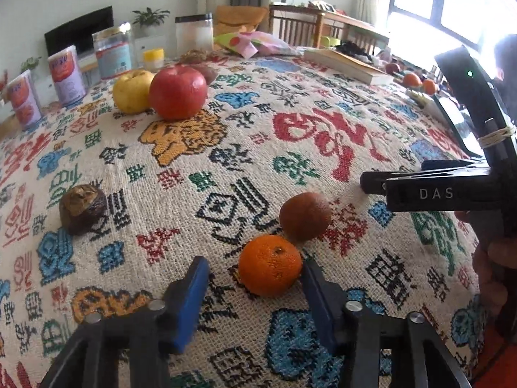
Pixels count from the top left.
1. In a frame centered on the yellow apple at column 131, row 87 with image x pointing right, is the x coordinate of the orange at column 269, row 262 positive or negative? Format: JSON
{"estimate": "positive"}
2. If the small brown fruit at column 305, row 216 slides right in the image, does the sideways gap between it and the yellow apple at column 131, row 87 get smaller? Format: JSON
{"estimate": "no"}
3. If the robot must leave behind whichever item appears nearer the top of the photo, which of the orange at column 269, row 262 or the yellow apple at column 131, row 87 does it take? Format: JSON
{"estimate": "the orange"}
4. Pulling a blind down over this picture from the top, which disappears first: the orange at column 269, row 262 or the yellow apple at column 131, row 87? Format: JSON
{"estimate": "the yellow apple"}
